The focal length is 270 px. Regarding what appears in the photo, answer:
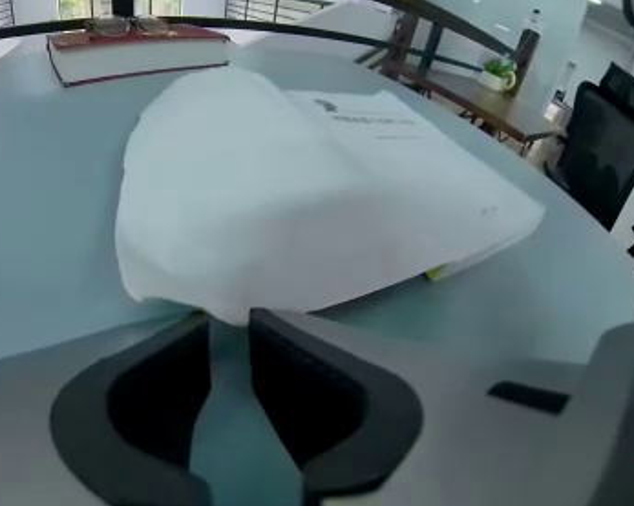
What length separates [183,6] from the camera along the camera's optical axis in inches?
176.65

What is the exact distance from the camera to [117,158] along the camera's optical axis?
170mm

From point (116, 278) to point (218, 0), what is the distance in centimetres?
816.7

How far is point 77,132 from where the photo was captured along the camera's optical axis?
0.171 m

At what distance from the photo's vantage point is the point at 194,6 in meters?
4.620

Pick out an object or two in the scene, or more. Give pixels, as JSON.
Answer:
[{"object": "hump", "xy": [273, 179]}]

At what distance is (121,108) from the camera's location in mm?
214

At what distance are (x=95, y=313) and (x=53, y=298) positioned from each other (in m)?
0.025

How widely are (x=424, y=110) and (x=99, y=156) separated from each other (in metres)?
0.516

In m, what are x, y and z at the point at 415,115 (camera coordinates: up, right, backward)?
(0.175, 0.142, -0.349)

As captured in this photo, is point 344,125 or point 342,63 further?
point 342,63

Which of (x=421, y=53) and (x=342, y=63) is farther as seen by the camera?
(x=421, y=53)

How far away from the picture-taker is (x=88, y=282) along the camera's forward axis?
0.112 meters

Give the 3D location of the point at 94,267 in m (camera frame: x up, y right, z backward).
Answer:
(-0.014, -0.115, -0.117)

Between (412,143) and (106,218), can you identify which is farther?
(412,143)

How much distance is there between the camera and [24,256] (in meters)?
0.100

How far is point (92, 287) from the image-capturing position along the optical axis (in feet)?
0.364

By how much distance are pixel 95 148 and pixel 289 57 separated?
524 mm
